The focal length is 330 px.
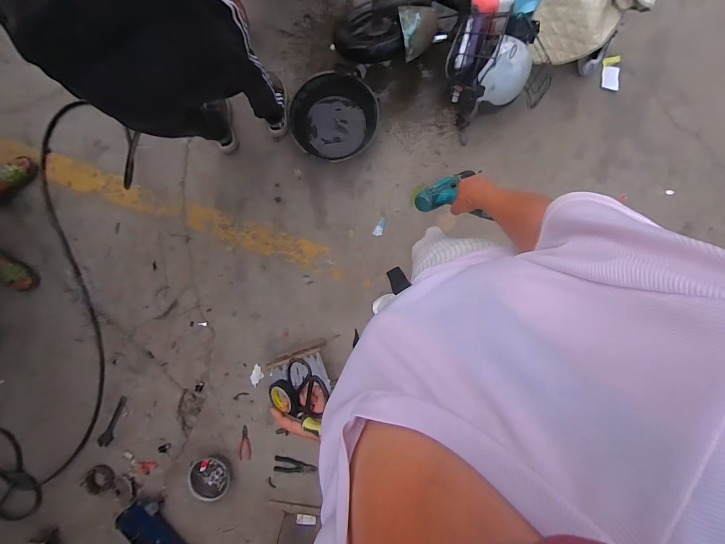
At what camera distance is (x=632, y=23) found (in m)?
1.362

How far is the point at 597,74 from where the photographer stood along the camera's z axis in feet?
4.712

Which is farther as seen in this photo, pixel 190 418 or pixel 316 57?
pixel 316 57

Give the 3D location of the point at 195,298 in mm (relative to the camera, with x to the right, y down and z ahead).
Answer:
(-741, 117, 1452)

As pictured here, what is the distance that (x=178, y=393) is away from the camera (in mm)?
1376

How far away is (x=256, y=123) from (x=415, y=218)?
0.821 meters

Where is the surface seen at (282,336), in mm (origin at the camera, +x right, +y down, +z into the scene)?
(-356, 287, 1446)

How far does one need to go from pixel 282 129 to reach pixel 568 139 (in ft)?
4.181

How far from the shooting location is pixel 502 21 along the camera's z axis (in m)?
1.175

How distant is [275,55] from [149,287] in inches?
47.74

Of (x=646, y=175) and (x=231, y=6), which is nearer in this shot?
(x=231, y=6)

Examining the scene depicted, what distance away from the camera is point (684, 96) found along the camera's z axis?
1389 mm

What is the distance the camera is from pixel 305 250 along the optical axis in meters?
1.462

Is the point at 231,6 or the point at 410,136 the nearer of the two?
the point at 231,6

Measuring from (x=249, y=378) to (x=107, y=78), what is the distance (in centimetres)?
111.5

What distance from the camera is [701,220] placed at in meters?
1.402

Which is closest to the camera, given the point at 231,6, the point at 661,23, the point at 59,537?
the point at 231,6

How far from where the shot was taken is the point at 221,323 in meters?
1.399

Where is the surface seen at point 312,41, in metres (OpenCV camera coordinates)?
(-0.229, -1.055, 1.499)

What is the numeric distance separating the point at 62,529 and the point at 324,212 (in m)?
1.546

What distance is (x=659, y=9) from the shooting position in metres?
1.343

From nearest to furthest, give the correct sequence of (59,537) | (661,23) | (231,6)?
(231,6), (59,537), (661,23)

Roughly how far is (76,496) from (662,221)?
8.681 ft
